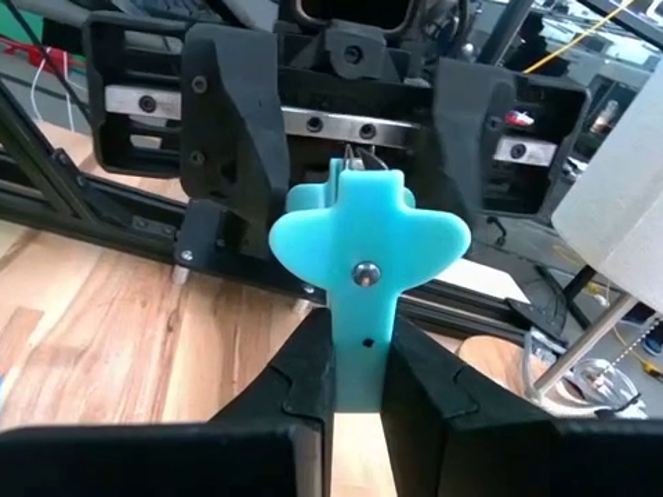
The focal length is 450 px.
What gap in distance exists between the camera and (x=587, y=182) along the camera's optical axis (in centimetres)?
29.9

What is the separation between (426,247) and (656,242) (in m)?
0.242

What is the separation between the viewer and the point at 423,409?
0.218 feet

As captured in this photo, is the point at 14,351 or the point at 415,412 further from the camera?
the point at 14,351

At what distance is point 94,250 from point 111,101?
0.228m

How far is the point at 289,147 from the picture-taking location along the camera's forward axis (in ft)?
0.568

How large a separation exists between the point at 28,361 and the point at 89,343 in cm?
3.5

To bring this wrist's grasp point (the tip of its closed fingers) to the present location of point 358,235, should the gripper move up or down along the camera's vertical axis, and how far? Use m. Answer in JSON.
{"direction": "up", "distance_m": 0.021}

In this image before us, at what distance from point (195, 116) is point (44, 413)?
0.193m

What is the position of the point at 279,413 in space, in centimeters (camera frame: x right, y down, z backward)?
(-0.7, 2.2, -6.0)

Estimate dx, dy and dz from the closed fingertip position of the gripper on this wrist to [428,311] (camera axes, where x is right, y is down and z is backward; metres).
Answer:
(0.091, 0.044, -0.346)

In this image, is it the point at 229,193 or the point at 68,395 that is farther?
the point at 68,395

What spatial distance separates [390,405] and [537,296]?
128.81 inches

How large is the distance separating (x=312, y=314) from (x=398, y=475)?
37 millimetres

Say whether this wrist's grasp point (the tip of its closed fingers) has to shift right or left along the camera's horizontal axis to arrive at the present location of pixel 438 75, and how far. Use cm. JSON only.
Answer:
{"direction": "right", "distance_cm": 2.7}

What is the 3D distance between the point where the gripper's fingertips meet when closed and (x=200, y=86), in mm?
92

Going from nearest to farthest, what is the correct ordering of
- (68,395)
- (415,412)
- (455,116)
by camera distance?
(415,412) → (455,116) → (68,395)

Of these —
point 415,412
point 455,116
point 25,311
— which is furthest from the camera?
point 25,311

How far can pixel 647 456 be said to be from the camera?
3.7cm

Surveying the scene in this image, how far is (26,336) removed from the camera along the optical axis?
0.266 meters

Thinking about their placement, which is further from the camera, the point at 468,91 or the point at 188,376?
the point at 188,376

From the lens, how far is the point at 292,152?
175 mm

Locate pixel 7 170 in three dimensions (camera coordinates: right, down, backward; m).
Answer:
(-0.254, -0.061, -0.340)

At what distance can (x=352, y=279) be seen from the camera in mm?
82

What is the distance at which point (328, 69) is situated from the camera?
0.541 feet

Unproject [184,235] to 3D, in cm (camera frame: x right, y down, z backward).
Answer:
(-12.3, -1.1, -37.1)

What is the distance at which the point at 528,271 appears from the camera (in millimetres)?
3352
